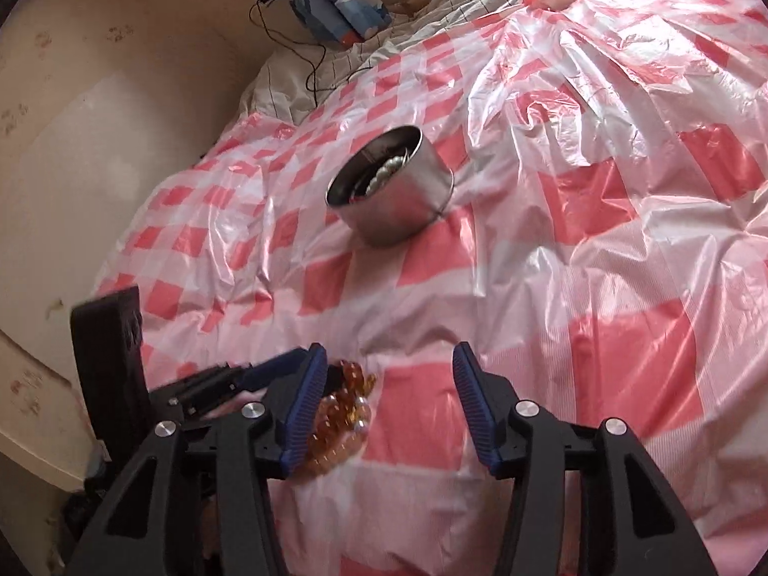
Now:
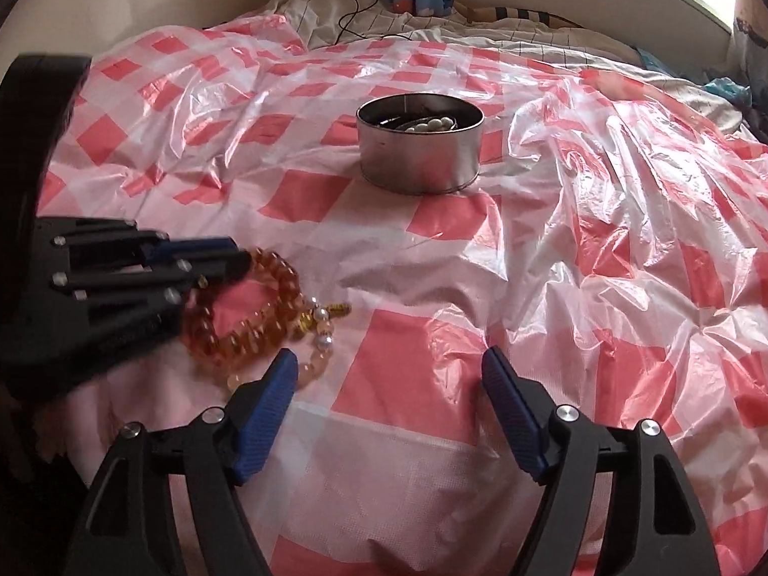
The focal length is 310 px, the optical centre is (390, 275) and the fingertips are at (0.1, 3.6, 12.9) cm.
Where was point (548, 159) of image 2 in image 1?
[506, 131]
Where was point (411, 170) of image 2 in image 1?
[390, 221]
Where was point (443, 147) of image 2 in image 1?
[401, 188]
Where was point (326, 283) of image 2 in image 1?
[353, 357]
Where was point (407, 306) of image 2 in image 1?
[408, 356]
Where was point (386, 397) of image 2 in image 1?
[393, 441]
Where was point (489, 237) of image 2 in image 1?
[465, 257]
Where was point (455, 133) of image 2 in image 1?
[404, 169]
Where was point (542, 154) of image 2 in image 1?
[501, 128]
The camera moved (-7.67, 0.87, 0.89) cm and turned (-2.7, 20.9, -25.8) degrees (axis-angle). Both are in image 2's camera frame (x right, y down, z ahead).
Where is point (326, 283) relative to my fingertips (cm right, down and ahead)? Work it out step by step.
In image 1: (353, 357)
Lens distortion: small
Corrected for the turn = (353, 357) rotated by (2.7, -20.9, 25.8) degrees = (197, 297)
Disparity in x = 197 − 326 = -129 px
Pixels from centre = 197 − 390 = -193 px
Depth = (focal length × move right − pixels from centre × move ahead) ÷ disparity = (310 × (-7.67) − (-193) × 0.89) ÷ (-129) = (-2377.7 − (-171.77)) ÷ (-129) = -2205.93 ÷ (-129) = 17.1 cm
Right of the camera = (x − centre x) × depth ÷ focal length = (326 − 390) × 17.1 ÷ 310 = -3.5 cm
Down from the camera = (y − centre y) × depth ÷ focal length = (283 − 275) × 17.1 ÷ 310 = 0.4 cm
Offset = (right, down, depth) − fingertips = (-3.5, 0.4, 17.1) − (0.1, 3.6, 12.9) = (-3.6, -3.2, 4.2) cm
Between the fingers? no
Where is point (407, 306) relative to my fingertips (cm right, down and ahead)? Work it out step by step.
In image 1: (408, 356)
Lens distortion: small
Corrected for the turn = (408, 356) rotated by (2.7, -20.9, 25.8) degrees = (259, 319)
Disparity in x = 259 − 407 = -148 px
Pixels from centre = 259 − 390 = -131 px
Depth = (focal length × move right − pixels from centre × move ahead) ÷ disparity = (310 × (-7.67) − (-131) × 0.89) ÷ (-148) = (-2377.7 − (-116.59)) ÷ (-148) = -2261.11 ÷ (-148) = 15.3 cm
Right of the camera = (x − centre x) × depth ÷ focal length = (407 − 390) × 15.3 ÷ 310 = 0.8 cm
Down from the camera = (y − centre y) × depth ÷ focal length = (306 − 275) × 15.3 ÷ 310 = 1.5 cm
Offset = (right, down, depth) − fingertips = (0.8, 1.5, 15.3) − (0.1, 3.6, 12.9) = (0.7, -2.1, 2.4) cm
Between the fingers? no
